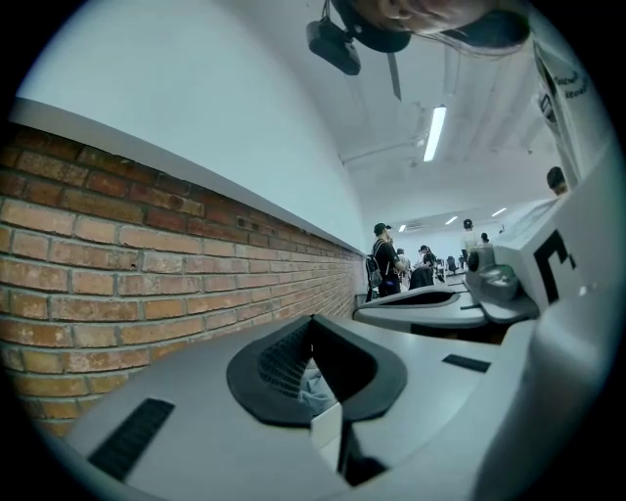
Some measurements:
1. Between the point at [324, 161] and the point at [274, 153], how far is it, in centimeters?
Close to 78.7 centimeters.
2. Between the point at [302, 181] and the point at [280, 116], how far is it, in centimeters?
Close to 37.7 centimeters.
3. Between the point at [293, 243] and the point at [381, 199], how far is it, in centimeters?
Close to 298.7 centimeters.
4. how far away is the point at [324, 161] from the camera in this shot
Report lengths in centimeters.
Looks like 119.4 centimeters.
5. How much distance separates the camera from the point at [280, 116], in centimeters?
It's about 61.8 centimeters away.
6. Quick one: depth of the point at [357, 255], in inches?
It's about 101.4 inches away.
